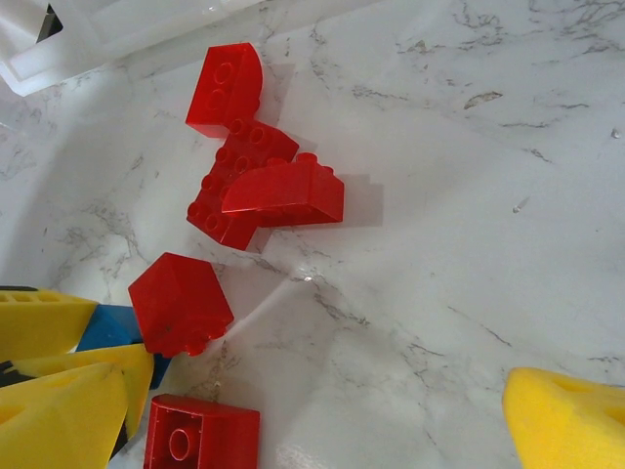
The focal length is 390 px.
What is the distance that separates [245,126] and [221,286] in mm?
85

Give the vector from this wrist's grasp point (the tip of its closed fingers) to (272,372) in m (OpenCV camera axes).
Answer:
(-0.019, 0.028, 0.088)

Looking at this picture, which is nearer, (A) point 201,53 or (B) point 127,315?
(B) point 127,315

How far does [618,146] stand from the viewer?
0.436ft

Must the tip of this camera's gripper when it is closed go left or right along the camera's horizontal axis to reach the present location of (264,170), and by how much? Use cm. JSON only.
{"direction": "left", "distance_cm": 2.2}

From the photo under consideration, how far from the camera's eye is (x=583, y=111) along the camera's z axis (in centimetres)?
14.0

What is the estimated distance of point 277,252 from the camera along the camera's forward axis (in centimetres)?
19.5

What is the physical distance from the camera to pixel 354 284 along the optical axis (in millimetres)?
171

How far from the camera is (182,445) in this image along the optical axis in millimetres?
174

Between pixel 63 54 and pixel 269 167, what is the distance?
0.746 feet

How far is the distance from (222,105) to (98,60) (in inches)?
5.28

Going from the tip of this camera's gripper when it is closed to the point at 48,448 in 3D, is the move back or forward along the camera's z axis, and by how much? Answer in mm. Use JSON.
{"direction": "back", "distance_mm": 24}

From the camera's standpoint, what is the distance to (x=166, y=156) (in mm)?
257

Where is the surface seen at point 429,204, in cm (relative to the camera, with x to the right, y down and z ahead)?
(4.9, -1.4, 16.2)

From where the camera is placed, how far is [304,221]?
0.605ft

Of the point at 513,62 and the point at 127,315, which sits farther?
the point at 127,315

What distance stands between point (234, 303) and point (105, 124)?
0.20m

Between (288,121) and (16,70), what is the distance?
0.27 m

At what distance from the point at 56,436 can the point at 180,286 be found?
4.45 inches

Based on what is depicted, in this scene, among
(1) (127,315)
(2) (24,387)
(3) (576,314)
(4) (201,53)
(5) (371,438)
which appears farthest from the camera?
(4) (201,53)

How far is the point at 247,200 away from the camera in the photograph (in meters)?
0.17

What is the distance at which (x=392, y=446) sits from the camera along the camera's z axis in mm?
148

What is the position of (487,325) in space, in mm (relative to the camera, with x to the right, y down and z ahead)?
(65, 33, 141)

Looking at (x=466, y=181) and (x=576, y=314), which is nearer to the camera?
(x=576, y=314)

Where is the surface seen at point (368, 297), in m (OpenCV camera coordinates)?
(0.024, 0.026, 0.166)

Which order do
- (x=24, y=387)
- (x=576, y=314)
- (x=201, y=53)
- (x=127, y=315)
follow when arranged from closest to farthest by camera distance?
1. (x=24, y=387)
2. (x=576, y=314)
3. (x=127, y=315)
4. (x=201, y=53)

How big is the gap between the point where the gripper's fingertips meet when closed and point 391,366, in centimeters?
7.1
